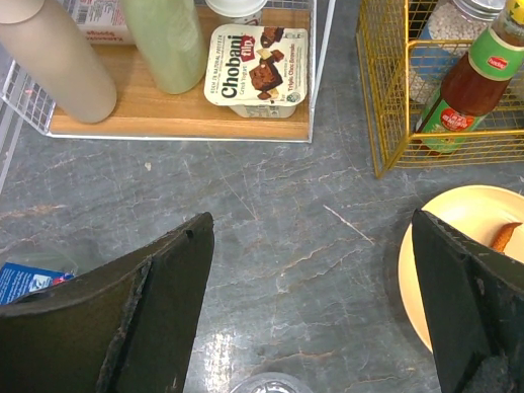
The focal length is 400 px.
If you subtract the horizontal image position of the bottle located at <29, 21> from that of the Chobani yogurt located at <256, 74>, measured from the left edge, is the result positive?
Yes
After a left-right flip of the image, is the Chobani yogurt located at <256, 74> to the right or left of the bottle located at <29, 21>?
Left
